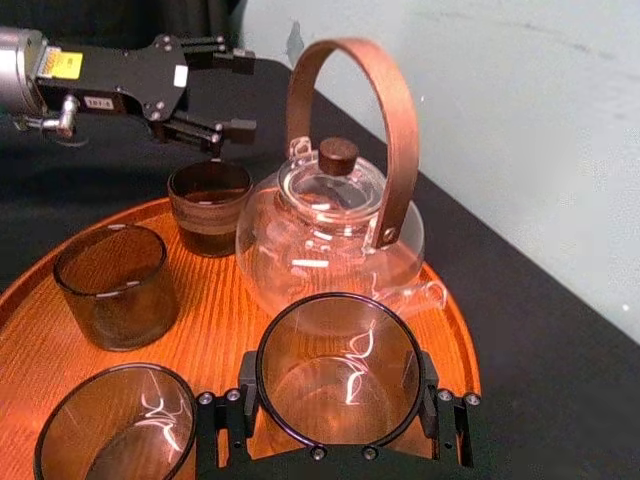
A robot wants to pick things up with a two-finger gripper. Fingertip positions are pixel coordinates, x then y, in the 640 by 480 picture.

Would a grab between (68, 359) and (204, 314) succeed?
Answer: No

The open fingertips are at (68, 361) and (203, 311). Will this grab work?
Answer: No

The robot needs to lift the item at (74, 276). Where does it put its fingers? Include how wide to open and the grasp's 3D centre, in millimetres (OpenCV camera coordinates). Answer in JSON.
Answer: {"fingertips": [[49, 312], [186, 268]], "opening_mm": 88, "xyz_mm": [-136, 29, 267]}

